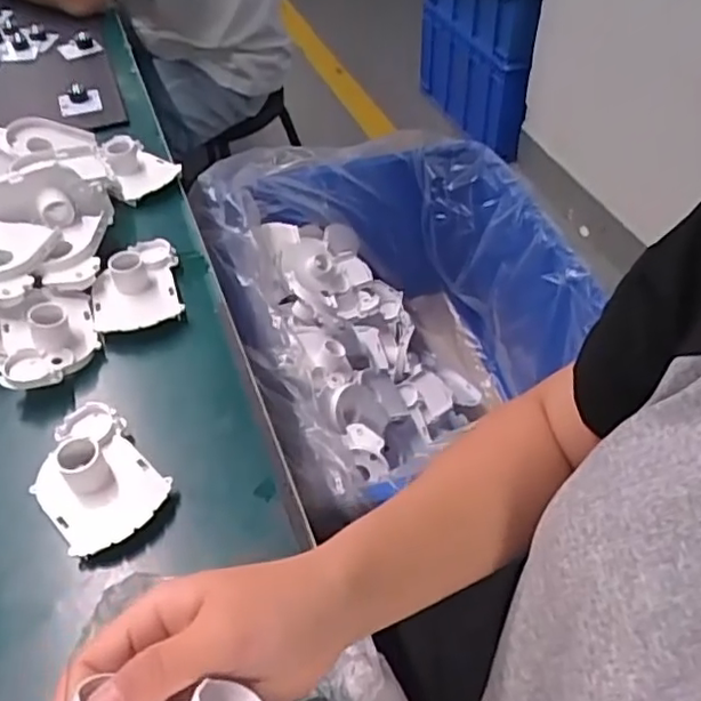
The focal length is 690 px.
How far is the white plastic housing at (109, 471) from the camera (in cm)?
44.4
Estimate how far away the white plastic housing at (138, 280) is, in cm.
56.2
